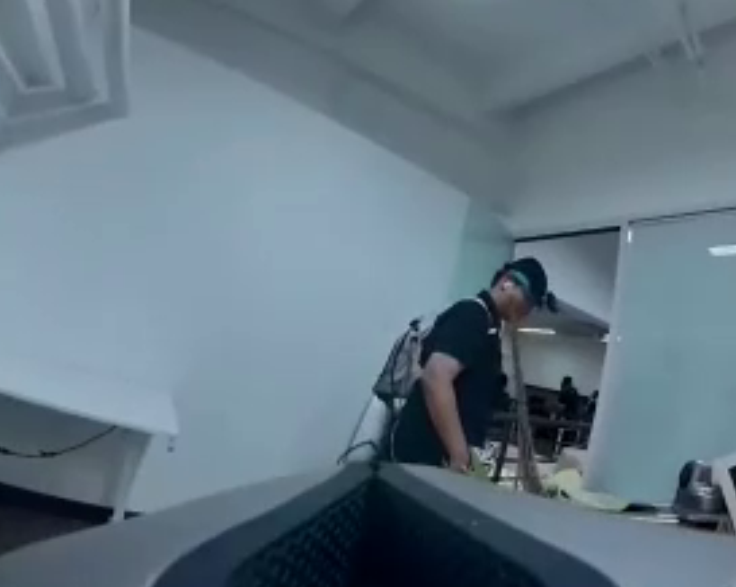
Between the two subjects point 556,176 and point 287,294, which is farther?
point 556,176

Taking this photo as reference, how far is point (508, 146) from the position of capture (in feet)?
10.403

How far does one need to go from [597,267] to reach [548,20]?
1.650 meters

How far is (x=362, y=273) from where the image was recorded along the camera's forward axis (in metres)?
2.376

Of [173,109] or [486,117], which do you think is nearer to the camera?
[173,109]

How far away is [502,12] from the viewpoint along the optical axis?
218.9cm

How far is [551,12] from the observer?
6.802 feet

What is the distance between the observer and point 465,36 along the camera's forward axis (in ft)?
8.131

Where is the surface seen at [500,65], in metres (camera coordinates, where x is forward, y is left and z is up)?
(2.682, -0.982, 1.680)

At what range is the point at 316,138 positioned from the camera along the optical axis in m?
2.265

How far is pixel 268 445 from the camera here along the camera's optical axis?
209.1 centimetres

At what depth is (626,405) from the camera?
78.92 inches

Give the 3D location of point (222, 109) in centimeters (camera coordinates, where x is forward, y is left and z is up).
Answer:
(199.3, 78.4, 98.8)

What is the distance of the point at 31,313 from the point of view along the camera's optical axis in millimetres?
1542

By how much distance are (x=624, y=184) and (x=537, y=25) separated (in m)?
1.174

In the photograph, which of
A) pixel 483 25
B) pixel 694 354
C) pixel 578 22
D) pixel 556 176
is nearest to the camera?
pixel 694 354

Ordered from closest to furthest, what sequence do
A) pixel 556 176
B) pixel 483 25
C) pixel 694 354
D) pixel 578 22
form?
1. pixel 694 354
2. pixel 578 22
3. pixel 483 25
4. pixel 556 176

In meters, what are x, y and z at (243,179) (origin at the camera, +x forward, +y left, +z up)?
(2.046, 0.655, 0.602)

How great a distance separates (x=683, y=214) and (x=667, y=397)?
3.371 feet

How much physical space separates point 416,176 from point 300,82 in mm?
953

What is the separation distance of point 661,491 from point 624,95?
8.199 feet

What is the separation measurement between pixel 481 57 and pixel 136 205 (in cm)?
250.0

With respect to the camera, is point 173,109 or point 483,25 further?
point 483,25
